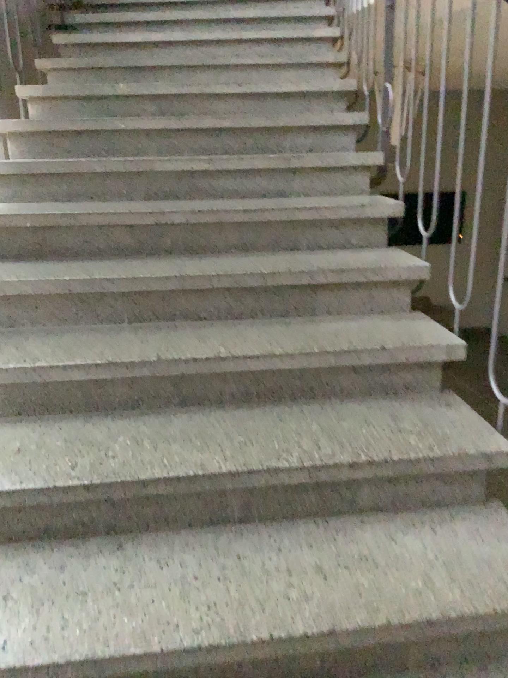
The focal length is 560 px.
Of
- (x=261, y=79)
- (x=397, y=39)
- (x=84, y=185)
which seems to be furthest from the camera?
(x=261, y=79)

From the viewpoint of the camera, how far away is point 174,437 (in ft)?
4.62

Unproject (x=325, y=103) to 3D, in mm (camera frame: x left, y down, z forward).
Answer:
(-350, -1100, 2721)

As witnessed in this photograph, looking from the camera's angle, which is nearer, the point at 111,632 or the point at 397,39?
the point at 111,632

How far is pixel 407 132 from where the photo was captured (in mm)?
1887

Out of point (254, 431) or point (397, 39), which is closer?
point (254, 431)

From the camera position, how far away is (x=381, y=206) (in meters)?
2.01

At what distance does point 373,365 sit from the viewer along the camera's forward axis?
1.54 metres

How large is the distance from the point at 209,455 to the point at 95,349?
478mm

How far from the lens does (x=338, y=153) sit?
89.7 inches

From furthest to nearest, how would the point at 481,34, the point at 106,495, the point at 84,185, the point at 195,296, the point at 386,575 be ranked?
the point at 84,185
the point at 195,296
the point at 481,34
the point at 106,495
the point at 386,575

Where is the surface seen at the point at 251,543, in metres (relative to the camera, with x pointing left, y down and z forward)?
(0.00, 0.47, 1.25)

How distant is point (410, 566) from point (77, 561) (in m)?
0.70

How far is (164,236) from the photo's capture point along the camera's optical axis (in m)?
1.98

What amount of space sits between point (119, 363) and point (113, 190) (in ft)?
3.28

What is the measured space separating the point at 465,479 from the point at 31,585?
98 cm

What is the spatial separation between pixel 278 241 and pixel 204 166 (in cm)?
48

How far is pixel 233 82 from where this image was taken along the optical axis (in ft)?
9.45

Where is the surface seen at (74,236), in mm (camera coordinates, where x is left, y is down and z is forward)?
(627, -335, 1977)

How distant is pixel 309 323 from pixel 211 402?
40 centimetres

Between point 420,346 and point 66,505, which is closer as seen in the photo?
point 66,505

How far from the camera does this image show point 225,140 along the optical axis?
2.44m

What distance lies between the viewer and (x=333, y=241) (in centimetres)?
201
